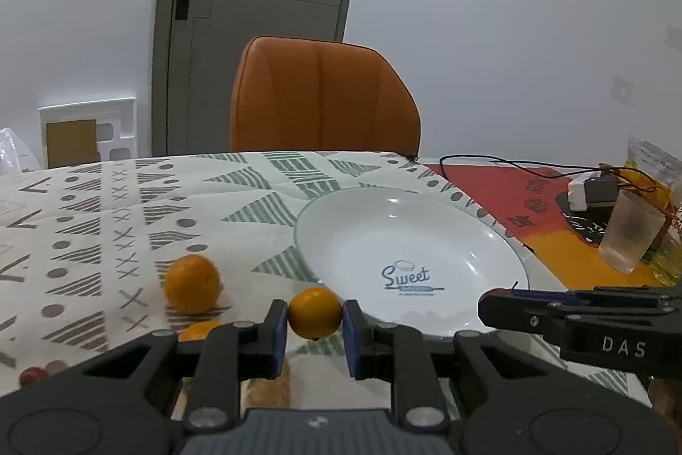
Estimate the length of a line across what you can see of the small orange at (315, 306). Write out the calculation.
True size ≈ 2.2 cm
Opposite edges: (315, 287), (315, 340)
Size in pixels = 340 - 287 = 53 px
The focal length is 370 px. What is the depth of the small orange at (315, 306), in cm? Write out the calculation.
Depth = focal length × true size / size in pixels = 370 × 2.2 / 53 = 15.4 cm
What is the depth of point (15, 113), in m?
1.16
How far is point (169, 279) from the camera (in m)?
0.23
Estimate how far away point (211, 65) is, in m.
1.48
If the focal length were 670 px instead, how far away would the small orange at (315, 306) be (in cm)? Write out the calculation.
Depth = focal length × true size / size in pixels = 670 × 2.2 / 53 = 27.8 cm
